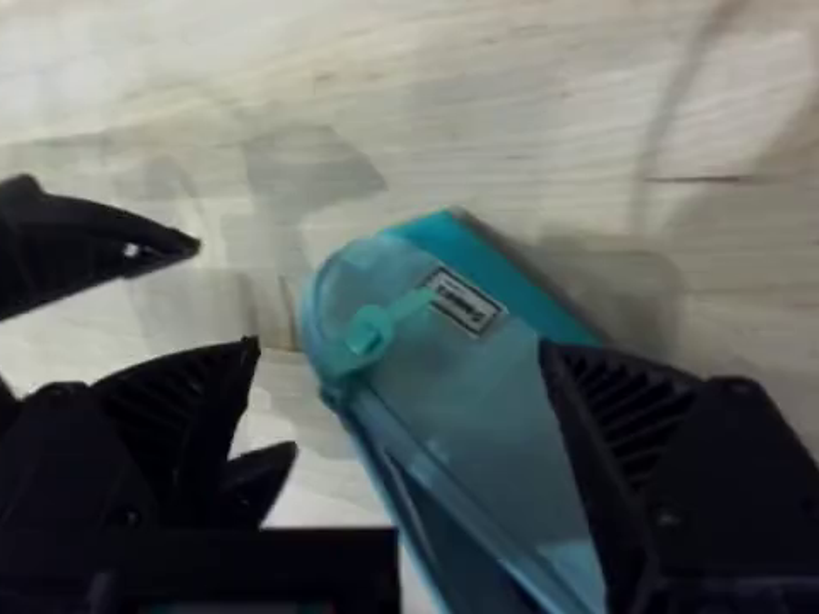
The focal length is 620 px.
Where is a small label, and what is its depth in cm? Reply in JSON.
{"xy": [470, 307], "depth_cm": 23.2}
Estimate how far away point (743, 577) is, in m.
0.10
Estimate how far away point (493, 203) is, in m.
0.27
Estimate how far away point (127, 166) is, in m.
0.41
